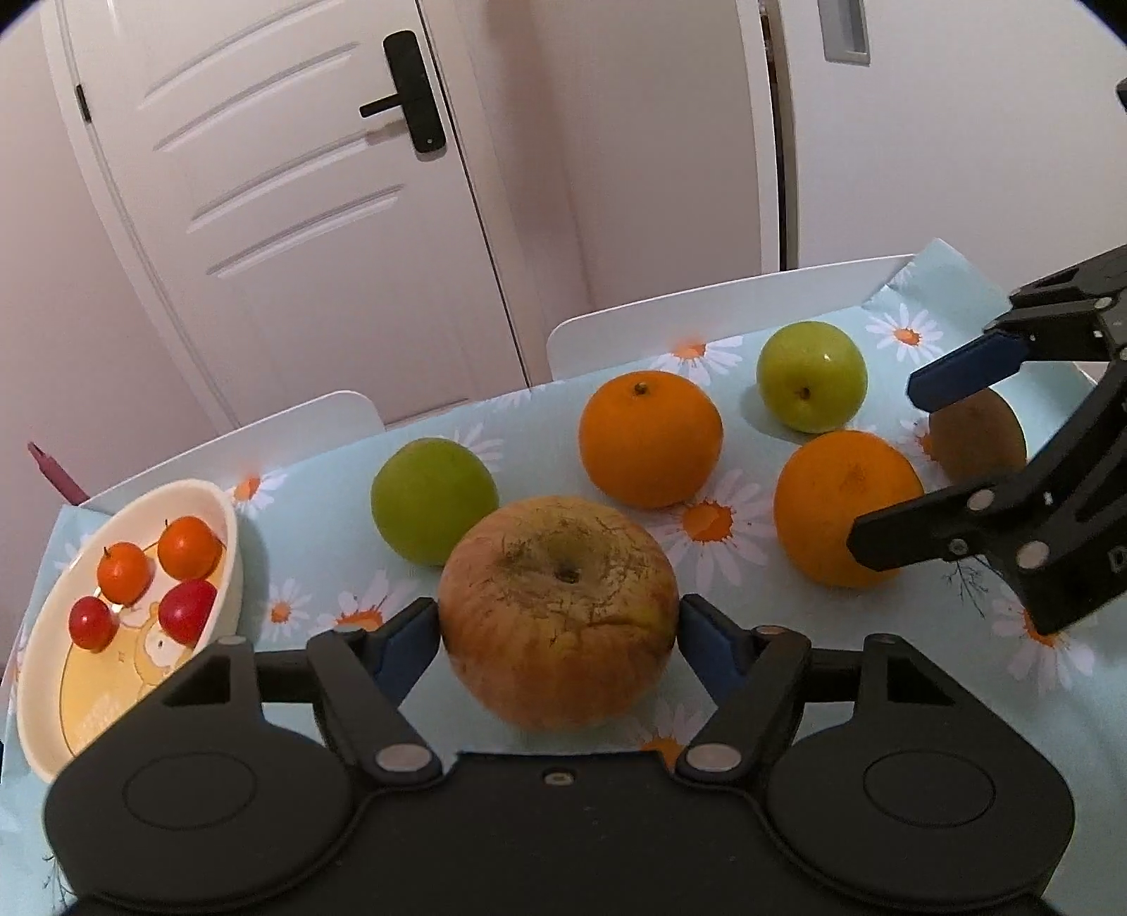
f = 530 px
- What is the depth value of the apple seen at (811,373)?
- 0.208 metres
- Give me the width of the orange seen at (651,434), please.
- 0.059 metres
- Estimate the tan fruit seen at (557,596)'s real width, not how big it looks in the image.
- 0.063 metres
- Find the distance between the plate and the camera.
- 0.206 metres
